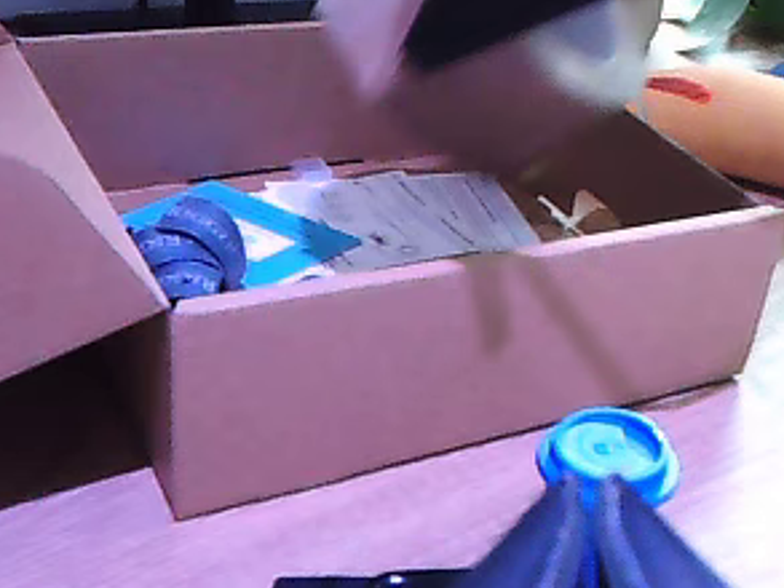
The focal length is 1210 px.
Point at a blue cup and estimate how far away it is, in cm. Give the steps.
Location: (608, 450)
Edges: (544, 436), (677, 466)
Span in the image = √((677 - 544)² + (466 - 436)²) = 136 px
Real span ≈ 3.5 cm
Distance from the camera = focal length · real span / span in the image = 1210 · 3.5 / 136 = 31.1 cm
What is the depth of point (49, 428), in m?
0.354
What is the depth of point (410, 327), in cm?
33.1
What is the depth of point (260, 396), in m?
0.319
